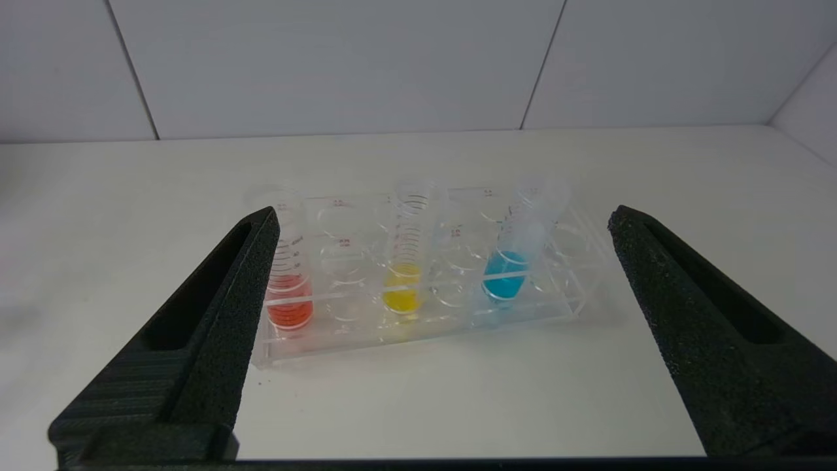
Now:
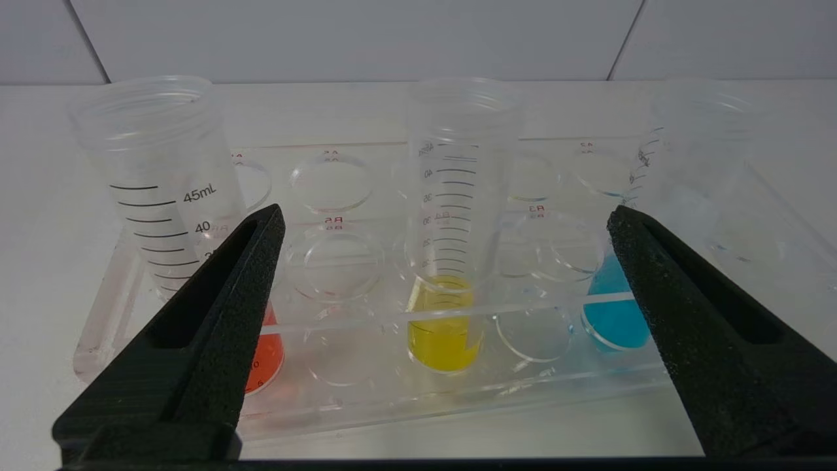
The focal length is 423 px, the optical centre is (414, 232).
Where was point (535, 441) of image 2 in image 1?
[455, 347]
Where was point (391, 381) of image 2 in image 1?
[373, 319]
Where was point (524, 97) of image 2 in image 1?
[456, 143]
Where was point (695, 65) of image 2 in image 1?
[573, 118]
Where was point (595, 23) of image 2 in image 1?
[500, 93]
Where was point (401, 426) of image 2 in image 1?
[380, 343]
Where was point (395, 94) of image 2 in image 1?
[367, 144]
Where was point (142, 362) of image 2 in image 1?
on the gripper
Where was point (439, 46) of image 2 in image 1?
[396, 111]
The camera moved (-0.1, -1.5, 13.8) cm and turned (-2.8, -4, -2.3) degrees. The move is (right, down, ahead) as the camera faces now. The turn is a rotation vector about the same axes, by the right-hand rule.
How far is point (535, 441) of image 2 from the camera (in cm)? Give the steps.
Same point in image 1: (455, 347)
Lens distortion: small
With the camera's turn undone = (455, 347) rotated by (2.8, 4, 2.3) degrees = (480, 328)
Disparity in y = 328 − 441 = -113 px
Pixels from centre = 328 − 232 = 96 px
Depth = (focal length × move down − pixels from centre × move ahead) / disparity = (423 × (-1.5) − 96 × 13.8) / (-113) = (-634.5 − 1324.8) / (-113) = -1959.3 / (-113) = 17.3 cm
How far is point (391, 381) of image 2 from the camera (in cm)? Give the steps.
Same point in image 1: (373, 319)
Lens distortion: small
With the camera's turn undone = (373, 319) rotated by (2.8, 4, 2.3) degrees = (400, 296)
Disparity in y = 296 − 381 = -85 px
Pixels from centre = 296 − 232 = 64 px
Depth = (focal length × move down − pixels from centre × move ahead) / disparity = (423 × (-1.5) − 64 × 13.8) / (-85) = (-634.5 − 883.2) / (-85) = -1517.7 / (-85) = 17.9 cm
